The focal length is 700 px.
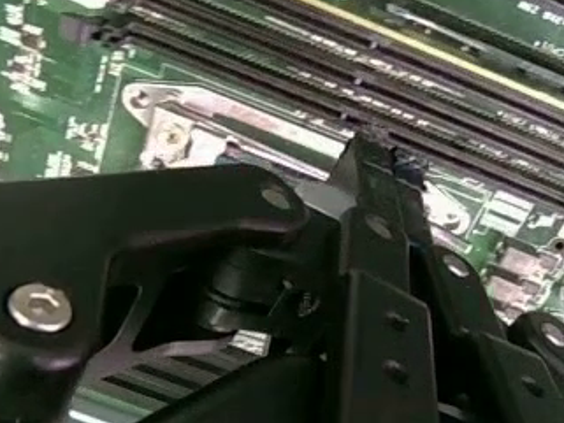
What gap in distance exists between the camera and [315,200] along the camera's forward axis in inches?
5.03

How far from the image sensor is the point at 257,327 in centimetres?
10.9

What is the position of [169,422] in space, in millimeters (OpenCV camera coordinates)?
(-11, 21, 71)

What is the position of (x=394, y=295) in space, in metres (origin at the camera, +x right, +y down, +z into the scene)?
(0.016, 0.012, 0.096)

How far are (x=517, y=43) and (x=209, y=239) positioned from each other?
0.110 meters

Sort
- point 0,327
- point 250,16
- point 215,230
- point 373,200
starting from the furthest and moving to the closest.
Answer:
point 250,16
point 373,200
point 215,230
point 0,327

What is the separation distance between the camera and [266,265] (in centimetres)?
10.7

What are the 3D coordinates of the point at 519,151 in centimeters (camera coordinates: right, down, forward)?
(6.2, -1.6, 18.0)

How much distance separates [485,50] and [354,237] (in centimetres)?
7.0

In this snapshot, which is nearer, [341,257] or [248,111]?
[341,257]

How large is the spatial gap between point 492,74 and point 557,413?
0.080 meters

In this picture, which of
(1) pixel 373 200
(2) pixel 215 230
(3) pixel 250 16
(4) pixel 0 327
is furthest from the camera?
(3) pixel 250 16

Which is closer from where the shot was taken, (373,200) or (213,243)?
(213,243)

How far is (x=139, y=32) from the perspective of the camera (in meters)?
0.181

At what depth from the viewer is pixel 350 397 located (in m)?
0.073

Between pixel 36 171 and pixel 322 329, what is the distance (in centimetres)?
14.3

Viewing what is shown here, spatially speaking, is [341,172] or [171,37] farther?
[171,37]

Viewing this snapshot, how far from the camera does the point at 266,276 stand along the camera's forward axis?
10.7cm

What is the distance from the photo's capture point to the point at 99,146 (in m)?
0.205

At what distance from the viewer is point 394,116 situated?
0.611 ft

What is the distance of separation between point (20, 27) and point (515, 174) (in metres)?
0.138

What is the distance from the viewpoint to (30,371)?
2.66 inches

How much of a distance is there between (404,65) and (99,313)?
0.397 feet
